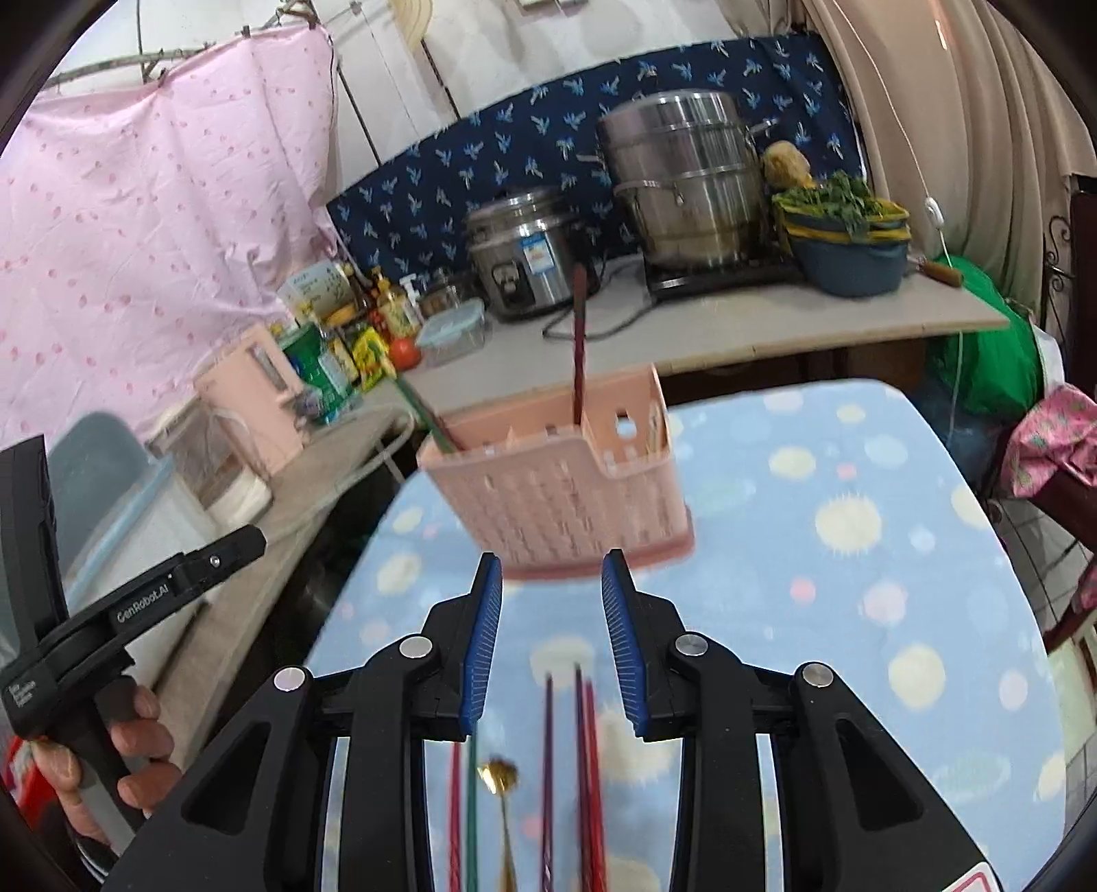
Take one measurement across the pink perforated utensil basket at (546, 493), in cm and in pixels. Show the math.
Actual span ≈ 15.8 cm
Edges: (532, 394), (574, 577)
Apparent span = √((574 - 532)² + (577 - 394)²) = 188 px
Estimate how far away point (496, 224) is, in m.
0.74
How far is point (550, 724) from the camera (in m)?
0.26
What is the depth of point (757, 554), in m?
0.30
